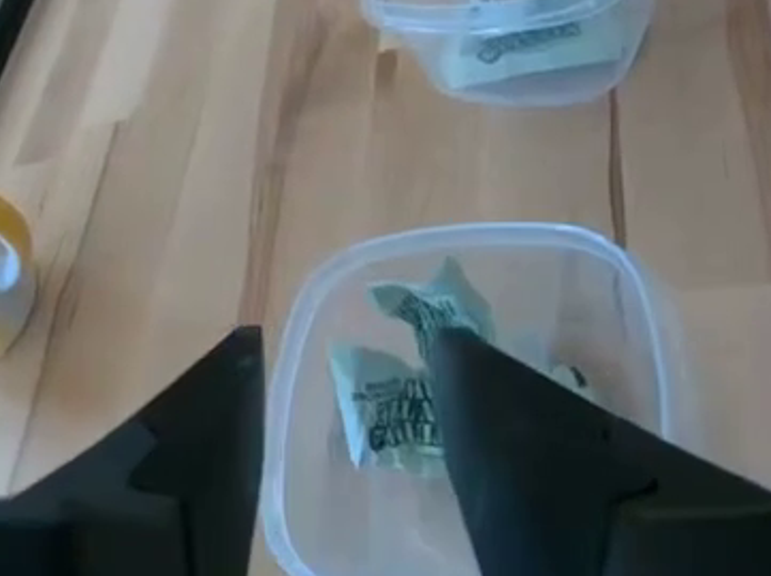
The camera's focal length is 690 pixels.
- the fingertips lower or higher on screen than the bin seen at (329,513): higher
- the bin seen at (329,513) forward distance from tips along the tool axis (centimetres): 6.6
